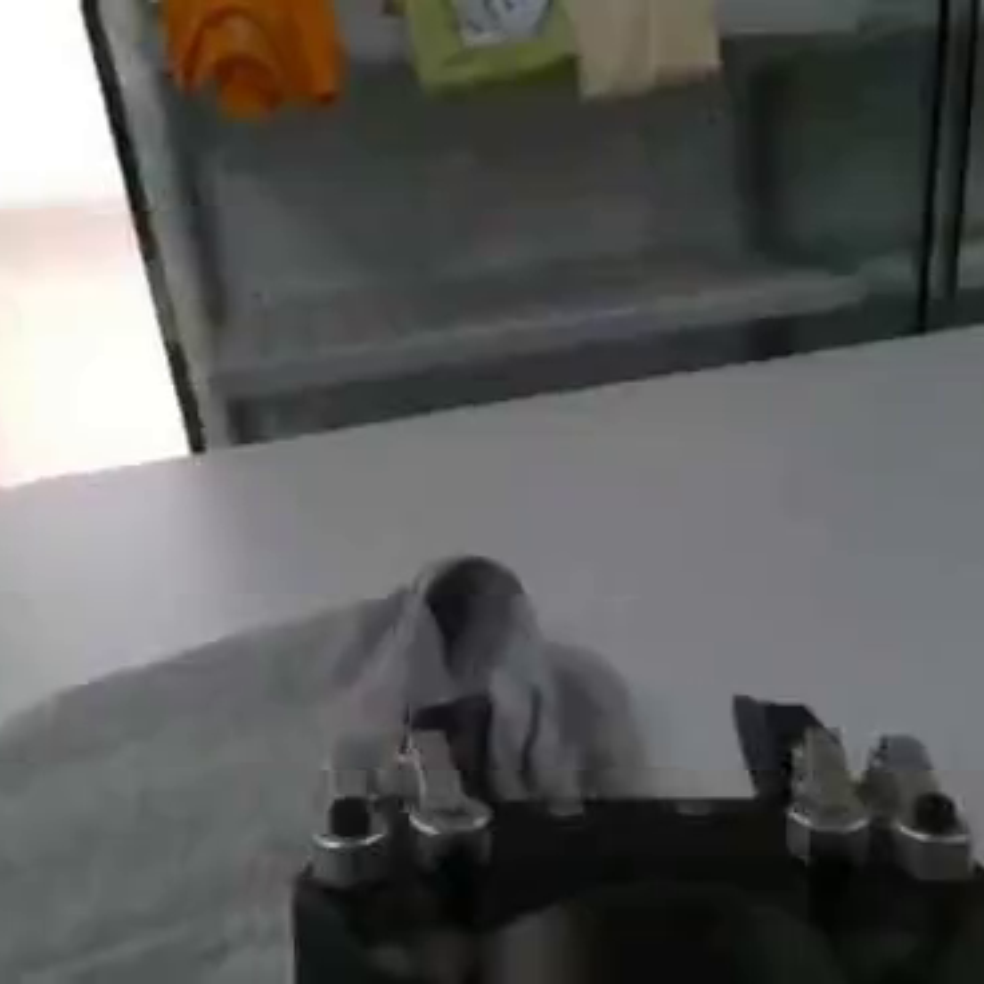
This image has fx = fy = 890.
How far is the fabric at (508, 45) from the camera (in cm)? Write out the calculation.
Actual size ≈ 18.5 cm
Opposite edges: (410, 45), (570, 45)
Size in pixels = 570 − 410 = 160 px
Distance = focal length × actual size ÷ size in pixels = 890 × 18.5 ÷ 160 = 102.9 cm
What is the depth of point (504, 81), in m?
1.022
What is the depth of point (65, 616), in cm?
37.8
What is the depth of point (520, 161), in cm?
142.4
